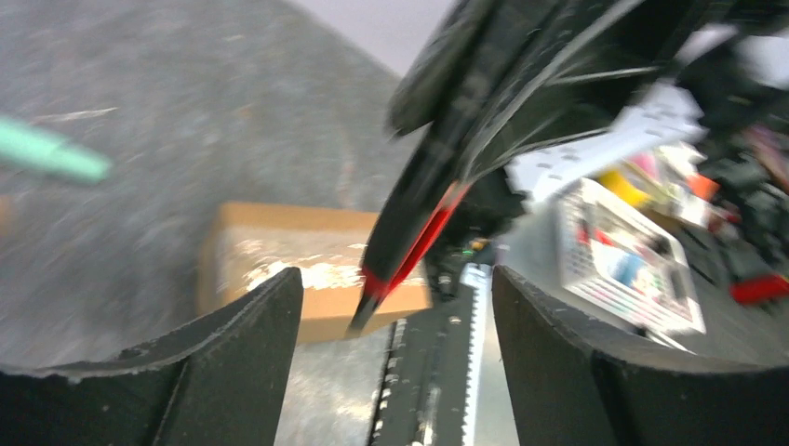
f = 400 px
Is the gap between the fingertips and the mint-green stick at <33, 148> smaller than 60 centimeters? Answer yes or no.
yes

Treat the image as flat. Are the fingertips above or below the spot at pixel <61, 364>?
above

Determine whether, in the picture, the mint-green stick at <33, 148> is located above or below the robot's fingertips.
above

